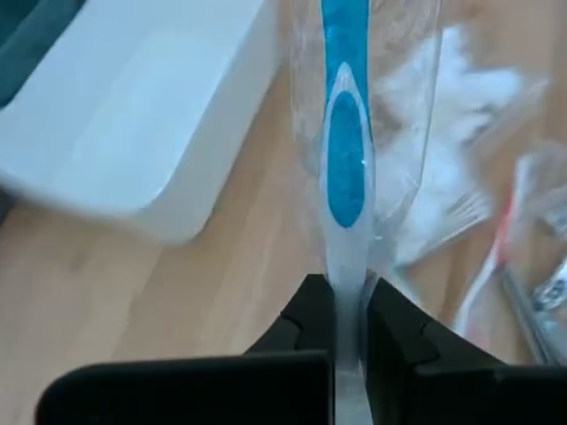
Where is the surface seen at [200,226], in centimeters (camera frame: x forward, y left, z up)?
(25.8, 5.5, -0.9)

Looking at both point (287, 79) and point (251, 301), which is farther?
point (287, 79)

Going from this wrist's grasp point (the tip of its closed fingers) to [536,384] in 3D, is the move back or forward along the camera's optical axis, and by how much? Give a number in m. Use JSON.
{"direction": "back", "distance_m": 0.075}

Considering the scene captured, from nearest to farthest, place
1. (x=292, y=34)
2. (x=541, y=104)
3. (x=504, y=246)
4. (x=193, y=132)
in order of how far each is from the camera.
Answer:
(x=193, y=132)
(x=504, y=246)
(x=541, y=104)
(x=292, y=34)

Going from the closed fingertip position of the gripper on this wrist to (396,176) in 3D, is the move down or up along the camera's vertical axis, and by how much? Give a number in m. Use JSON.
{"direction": "up", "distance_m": 0.044}

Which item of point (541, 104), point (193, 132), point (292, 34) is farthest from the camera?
point (292, 34)

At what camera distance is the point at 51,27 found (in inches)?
10.39

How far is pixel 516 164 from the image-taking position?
271 millimetres

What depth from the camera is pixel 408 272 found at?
0.248 meters

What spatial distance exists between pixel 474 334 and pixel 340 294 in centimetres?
17.9

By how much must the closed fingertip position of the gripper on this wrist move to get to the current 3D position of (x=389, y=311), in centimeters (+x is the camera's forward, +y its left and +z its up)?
(-3.1, -0.4, 0.0)

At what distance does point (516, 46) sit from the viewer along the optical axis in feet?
1.032

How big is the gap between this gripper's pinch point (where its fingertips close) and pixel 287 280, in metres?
0.150

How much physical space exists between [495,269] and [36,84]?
32.3cm

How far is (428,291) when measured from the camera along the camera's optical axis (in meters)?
0.241

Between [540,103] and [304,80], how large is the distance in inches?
7.52

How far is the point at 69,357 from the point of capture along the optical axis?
0.249 meters

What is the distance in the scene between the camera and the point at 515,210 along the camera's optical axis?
252mm

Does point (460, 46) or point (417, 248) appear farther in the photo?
point (460, 46)

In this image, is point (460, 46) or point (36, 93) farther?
point (460, 46)

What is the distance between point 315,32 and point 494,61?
154 mm

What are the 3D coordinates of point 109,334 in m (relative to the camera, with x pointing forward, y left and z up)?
(0.252, 0.111, -0.079)

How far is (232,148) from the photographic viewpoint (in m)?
0.269

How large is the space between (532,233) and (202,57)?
0.948 ft

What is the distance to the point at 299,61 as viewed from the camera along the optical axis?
32.5 centimetres

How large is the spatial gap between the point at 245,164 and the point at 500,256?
0.619ft

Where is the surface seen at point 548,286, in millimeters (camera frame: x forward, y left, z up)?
(229, -168, -47)
